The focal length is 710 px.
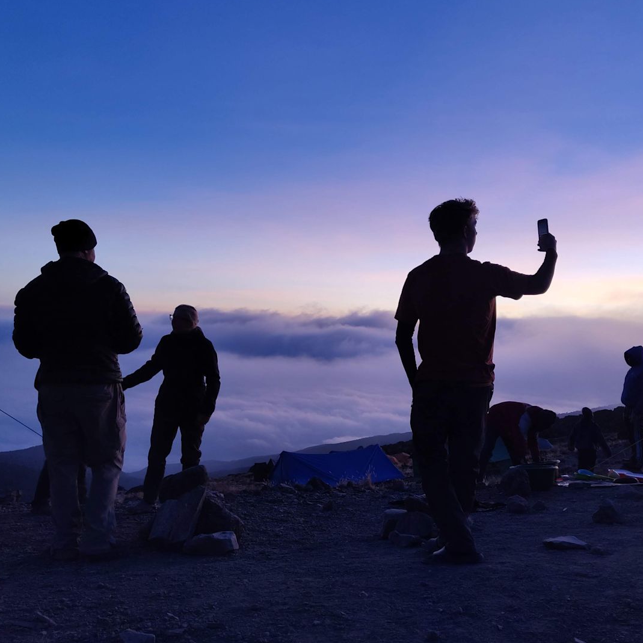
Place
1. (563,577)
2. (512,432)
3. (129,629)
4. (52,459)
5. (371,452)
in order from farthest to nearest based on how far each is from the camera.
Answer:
(371,452) → (512,432) → (52,459) → (563,577) → (129,629)

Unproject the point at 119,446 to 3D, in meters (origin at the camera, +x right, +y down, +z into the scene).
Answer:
(-1.30, 0.80, 4.58)

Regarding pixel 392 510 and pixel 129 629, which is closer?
pixel 129 629

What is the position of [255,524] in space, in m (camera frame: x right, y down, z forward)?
(-0.52, 1.58, 5.52)

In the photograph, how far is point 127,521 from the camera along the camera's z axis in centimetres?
562

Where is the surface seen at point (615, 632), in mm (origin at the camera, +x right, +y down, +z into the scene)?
(1125, 1190, 2710)

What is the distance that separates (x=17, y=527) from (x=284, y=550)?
2222 millimetres

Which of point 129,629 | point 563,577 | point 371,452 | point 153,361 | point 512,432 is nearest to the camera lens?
point 129,629

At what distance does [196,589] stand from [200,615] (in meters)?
0.45

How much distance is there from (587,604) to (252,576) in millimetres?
1725

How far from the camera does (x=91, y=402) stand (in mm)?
4381

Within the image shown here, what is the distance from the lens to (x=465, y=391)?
3.97 m

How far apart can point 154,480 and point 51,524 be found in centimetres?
106

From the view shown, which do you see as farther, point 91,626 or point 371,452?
point 371,452

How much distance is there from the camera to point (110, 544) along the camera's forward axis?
14.3 ft

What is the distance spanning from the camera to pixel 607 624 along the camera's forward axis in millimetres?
2795

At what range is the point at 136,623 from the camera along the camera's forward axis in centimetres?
296

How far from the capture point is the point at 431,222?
4219 millimetres

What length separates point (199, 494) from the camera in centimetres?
479

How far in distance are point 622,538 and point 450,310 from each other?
1972mm

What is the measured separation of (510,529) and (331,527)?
4.57 feet

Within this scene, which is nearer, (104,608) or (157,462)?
(104,608)

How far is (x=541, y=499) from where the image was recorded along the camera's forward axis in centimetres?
693
